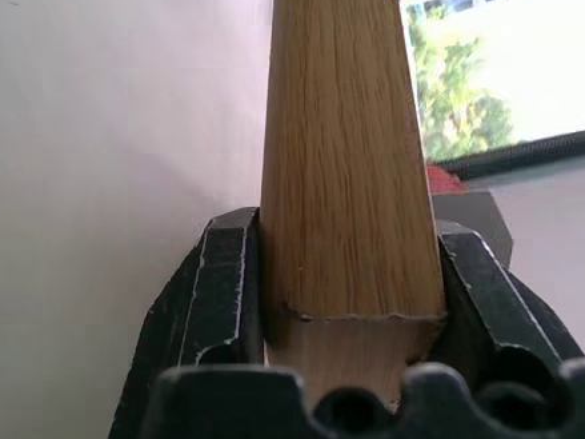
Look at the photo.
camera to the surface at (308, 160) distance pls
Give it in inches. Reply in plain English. 3.3 in.
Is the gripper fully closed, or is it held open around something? It is held partly open, with its fingers around an object.
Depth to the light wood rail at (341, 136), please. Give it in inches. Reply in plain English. It's about 3.3 in away.
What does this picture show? A black gripper holds a wood-grained, block-like piece above a pale surface, with a bright view of green foliage at the upper right.
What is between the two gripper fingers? A brown piece with a wood-grain look is between the fingers.
